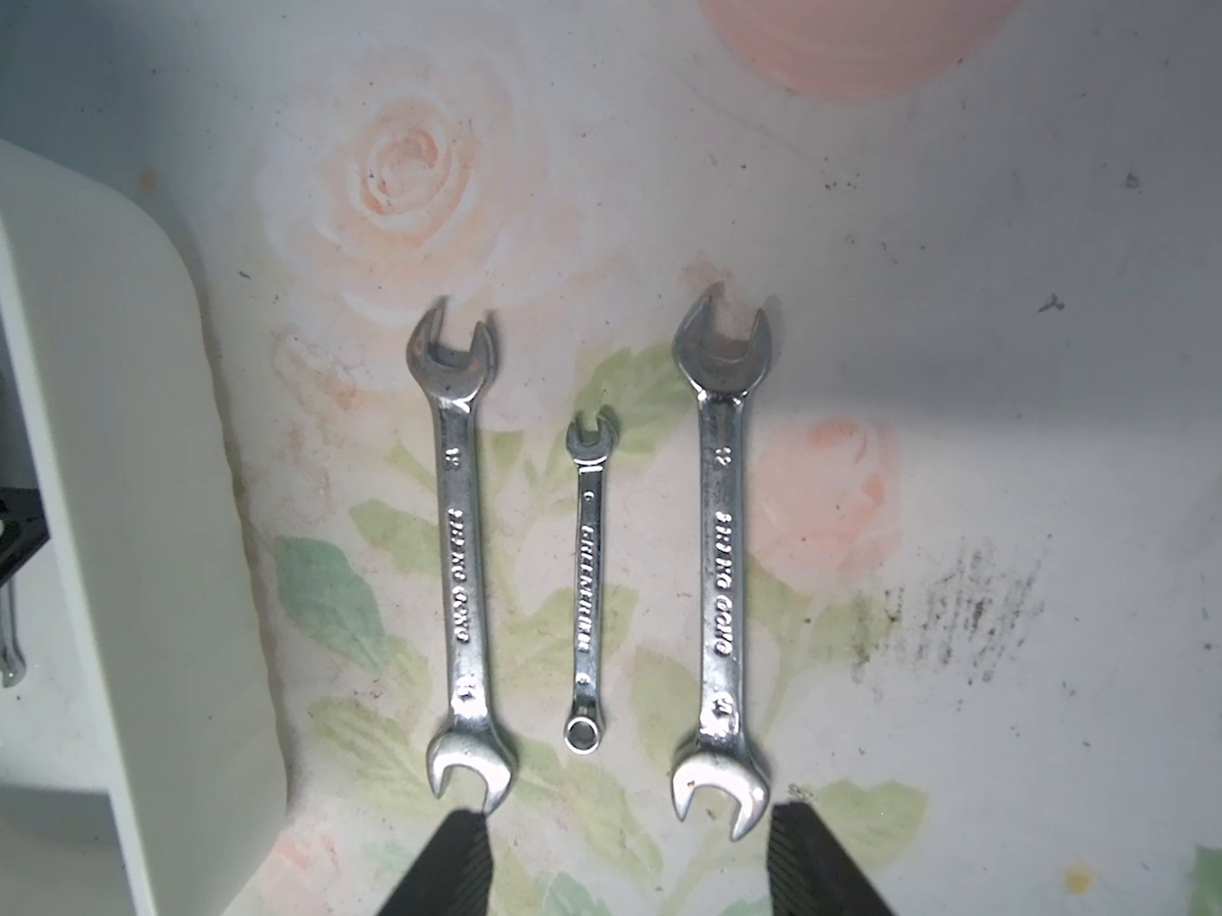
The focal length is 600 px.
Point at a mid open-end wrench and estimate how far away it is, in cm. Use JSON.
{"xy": [583, 732], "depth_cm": 19.3}
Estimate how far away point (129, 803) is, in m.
0.140
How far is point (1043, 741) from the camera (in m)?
0.172
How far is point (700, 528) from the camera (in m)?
0.180
